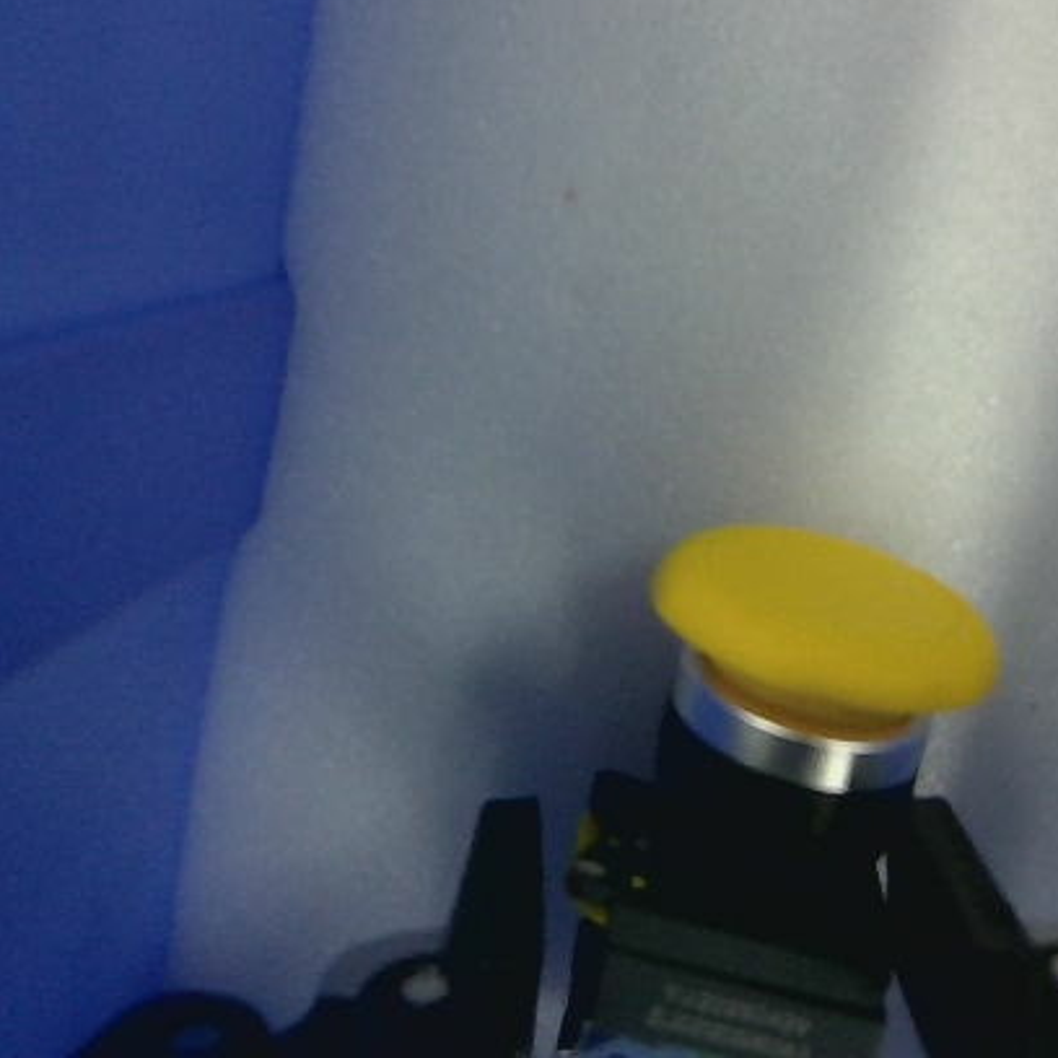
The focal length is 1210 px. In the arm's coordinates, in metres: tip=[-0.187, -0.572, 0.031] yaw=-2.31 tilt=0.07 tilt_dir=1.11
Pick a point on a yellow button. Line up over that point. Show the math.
Yellow button: at (812, 628)
Going straight down, the gripper lands at: (713, 869)
Error right in the image: about 0.011 m
Error up in the image: about 0.040 m
Image right, in the arm's axes = (cos(yaw), sin(yaw)) = (cos(-2.31), sin(-2.31)) = (-0.674, -0.739)
Image up, in the arm's axes = (-sin(yaw), cos(yaw)) = (0.739, -0.674)
Move = error right * image right + error up * image up = 0.011 * (-0.674, -0.739) + 0.040 * (0.739, -0.674) = (0.022, -0.035) m
Target = tip + move = (-0.187, -0.572) + (0.022, -0.035) = (-0.165, -0.607) m
Distance to move = sqrt(0.022^2 + (-0.035)^2) = 0.041 m
Lined up to begin with (within 0.02 m)? 0.041 >= 0.02, so no
